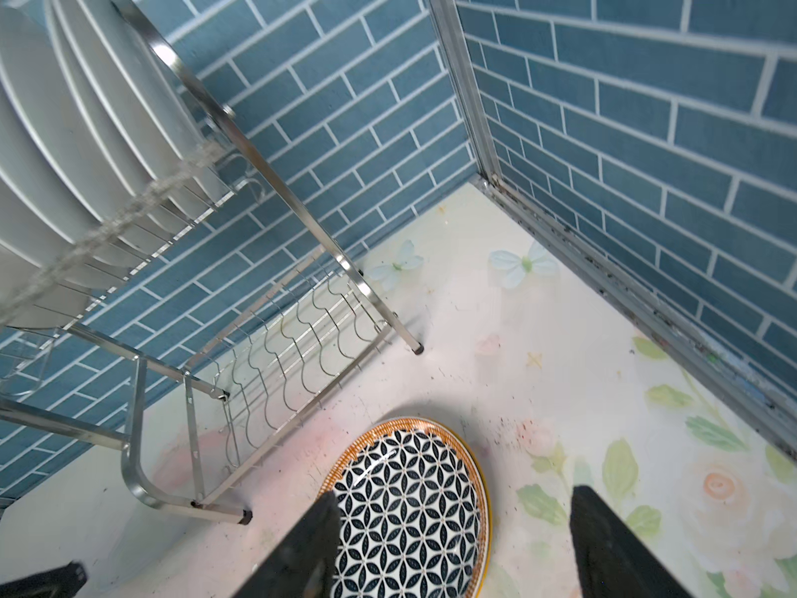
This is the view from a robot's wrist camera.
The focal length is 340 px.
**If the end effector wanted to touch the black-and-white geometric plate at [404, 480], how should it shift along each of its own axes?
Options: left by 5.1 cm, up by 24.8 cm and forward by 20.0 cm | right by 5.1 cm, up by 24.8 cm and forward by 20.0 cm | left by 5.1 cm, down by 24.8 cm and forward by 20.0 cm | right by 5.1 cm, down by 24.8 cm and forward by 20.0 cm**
left by 5.1 cm, down by 24.8 cm and forward by 20.0 cm

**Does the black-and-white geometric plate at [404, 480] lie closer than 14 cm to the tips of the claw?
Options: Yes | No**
No

